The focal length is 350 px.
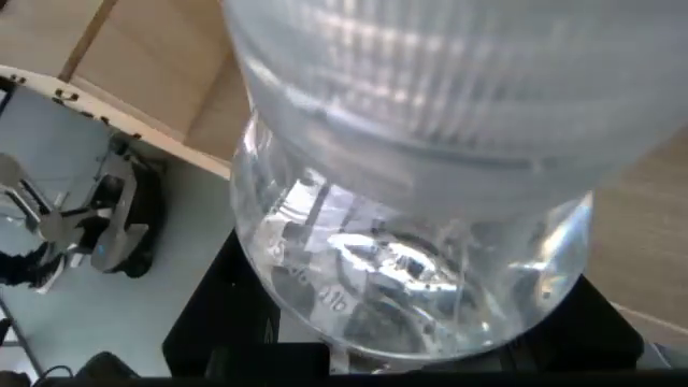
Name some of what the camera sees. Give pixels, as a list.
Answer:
- bottle [430,215]

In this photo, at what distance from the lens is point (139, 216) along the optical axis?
1.651 metres

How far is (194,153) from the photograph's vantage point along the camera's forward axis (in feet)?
2.499
